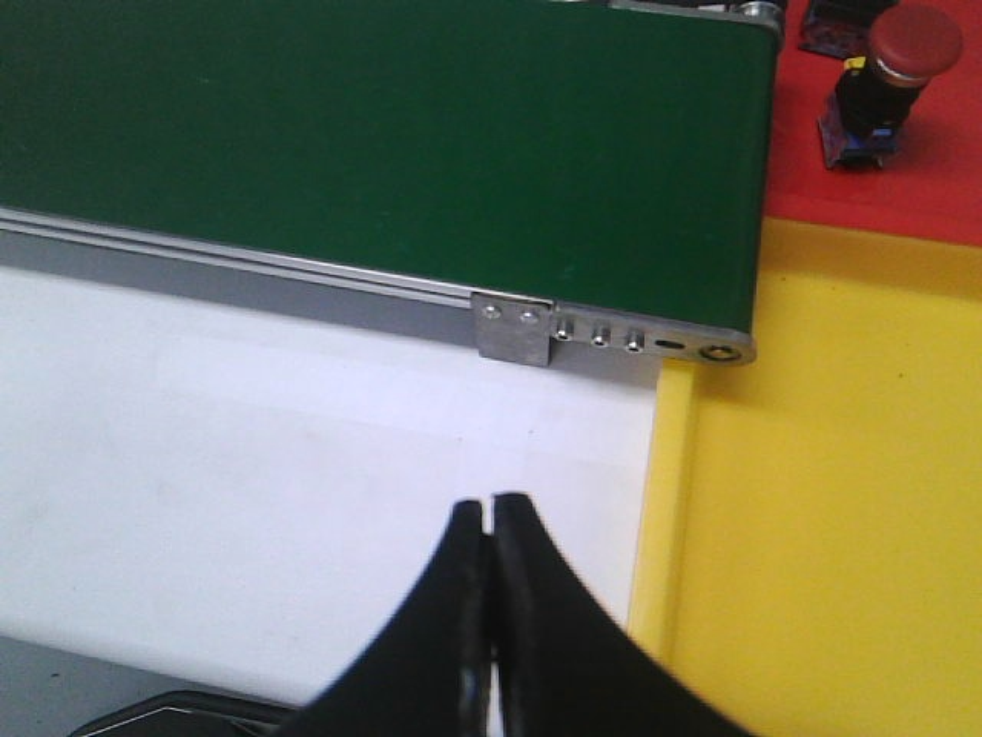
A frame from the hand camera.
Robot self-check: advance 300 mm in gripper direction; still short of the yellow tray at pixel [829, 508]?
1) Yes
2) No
2) No
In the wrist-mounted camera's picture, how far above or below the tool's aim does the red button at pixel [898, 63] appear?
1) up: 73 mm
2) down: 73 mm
1) up: 73 mm
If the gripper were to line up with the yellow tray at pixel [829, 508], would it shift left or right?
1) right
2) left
1) right
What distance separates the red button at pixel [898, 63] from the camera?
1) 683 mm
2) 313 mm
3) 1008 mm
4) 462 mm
2) 313 mm
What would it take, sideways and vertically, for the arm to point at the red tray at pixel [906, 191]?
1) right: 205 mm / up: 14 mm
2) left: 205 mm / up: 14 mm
1) right: 205 mm / up: 14 mm
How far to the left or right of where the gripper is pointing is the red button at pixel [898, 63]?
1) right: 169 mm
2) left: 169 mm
1) right: 169 mm
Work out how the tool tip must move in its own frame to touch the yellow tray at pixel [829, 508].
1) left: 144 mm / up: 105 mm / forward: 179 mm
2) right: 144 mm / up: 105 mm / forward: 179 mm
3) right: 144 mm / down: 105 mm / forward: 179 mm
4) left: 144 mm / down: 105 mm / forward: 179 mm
3) right: 144 mm / down: 105 mm / forward: 179 mm
